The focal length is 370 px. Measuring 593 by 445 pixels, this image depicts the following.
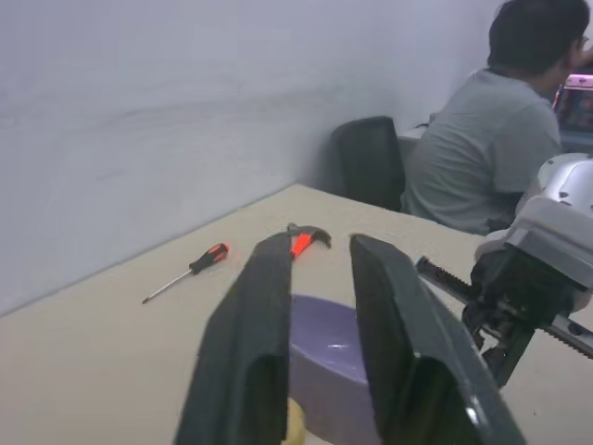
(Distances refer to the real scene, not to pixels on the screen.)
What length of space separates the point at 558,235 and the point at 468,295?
6.9cm

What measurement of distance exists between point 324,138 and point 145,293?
64.3cm

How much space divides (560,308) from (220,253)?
0.514 metres

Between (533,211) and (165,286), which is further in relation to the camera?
(165,286)

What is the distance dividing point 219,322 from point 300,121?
89.1cm

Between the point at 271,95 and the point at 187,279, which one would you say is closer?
the point at 187,279

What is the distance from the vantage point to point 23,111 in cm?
48.5

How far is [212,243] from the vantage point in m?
0.692

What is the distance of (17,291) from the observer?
528 millimetres

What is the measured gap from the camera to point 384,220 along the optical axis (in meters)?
0.816

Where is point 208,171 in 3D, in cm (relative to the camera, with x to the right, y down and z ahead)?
(-17.8, -10.7, 74.8)

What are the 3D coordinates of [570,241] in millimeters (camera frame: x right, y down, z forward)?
(141, 9, 187)

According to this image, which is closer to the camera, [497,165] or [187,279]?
[187,279]

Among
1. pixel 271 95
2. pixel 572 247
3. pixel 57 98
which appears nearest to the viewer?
pixel 572 247

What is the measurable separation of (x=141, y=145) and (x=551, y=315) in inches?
24.22

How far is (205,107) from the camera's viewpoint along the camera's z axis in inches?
27.68

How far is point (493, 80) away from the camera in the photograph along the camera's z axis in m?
0.904

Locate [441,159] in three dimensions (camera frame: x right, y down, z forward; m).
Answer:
(0.370, -0.163, 0.932)

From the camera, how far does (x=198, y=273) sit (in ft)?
1.953

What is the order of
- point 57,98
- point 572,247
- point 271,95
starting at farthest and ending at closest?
point 271,95
point 57,98
point 572,247

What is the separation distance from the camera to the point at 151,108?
0.620 metres

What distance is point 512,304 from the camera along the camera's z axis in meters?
0.210

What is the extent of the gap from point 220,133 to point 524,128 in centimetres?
69.8
